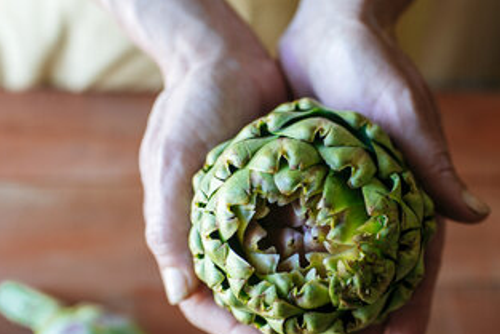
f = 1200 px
Operator: Verify: the green artichoke at pixel (309, 224) has smaller depth from the camera than the spot at (119, 229). Return a boolean.
Robot: True
Operator: Verify: the spot at (232, 238) has smaller depth from the camera than the spot at (35, 83). Return a boolean.
Robot: True
Operator: The spot at (232, 238) from the green artichoke at pixel (309, 224), distance? Roughly is fine.
Robot: About 3cm.
Operator: At what distance from the camera does the spot at (259, 250) appear? Roughly is fine.
Robot: About 53cm.
Operator: Straight-line distance, the spot at (35, 83) to the spot at (259, 250)? Roughly is fine.
Robot: About 36cm.
